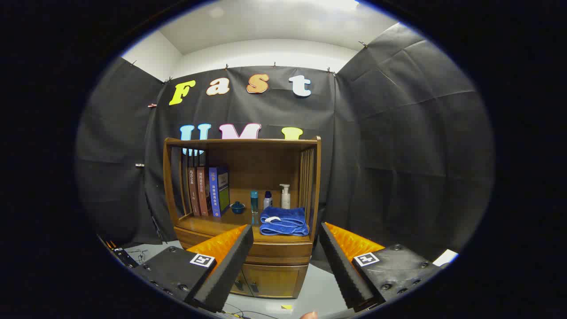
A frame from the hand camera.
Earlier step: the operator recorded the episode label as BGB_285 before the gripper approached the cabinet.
Q1. What's the distance to the point at (208, 223) from the camera position? In inches, please.
A1. 20.5

Q2. Which of the point at (260, 152) and the point at (348, 138) is the camera farther from?
A2. point at (348, 138)

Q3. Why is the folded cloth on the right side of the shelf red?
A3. The cloth is blue, not red.

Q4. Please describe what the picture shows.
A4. A fisheye view shows two gripper jaws with orange parts in front of a wooden cabinet holding books, bottles and a cloth, with colourful letters on the black-draped wall behind it.

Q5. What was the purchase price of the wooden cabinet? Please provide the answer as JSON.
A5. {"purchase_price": null, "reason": "The price cannot be determined from the photo."}

Q6. What is the depth value of the point at (196, 195)? In inches, please.
A6. 22.5

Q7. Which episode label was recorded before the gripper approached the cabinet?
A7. BGB_285

Q8. Any idea how far the point at (208, 223) is from the point at (275, 79)? In inches, please.
A8. 54.6

